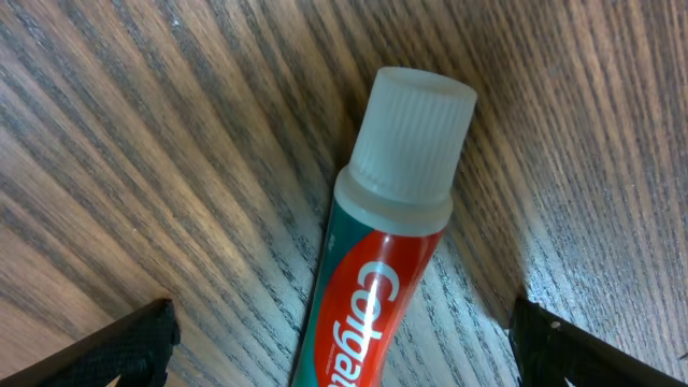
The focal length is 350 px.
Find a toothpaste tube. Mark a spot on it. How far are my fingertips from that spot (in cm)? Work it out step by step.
Where the fingertips would meet: at (340, 318), depth ~ 9.5 cm
Toothpaste tube: at (390, 214), depth ~ 5.6 cm
Forward = object depth - fingertip depth = 5.6 - 9.5 = -3.9 cm
Right of the fingertips ~ 0.8 cm
Down from the fingertips ~ -3.1 cm
Distance = sqrt(forward**2 + right**2 + down**2) = sqrt((-3.9)**2 + 0.8**2 + (-3.1)**2) = 5.0 cm
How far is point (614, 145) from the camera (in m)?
0.072
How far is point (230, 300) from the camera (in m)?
0.093
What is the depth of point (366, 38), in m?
0.062
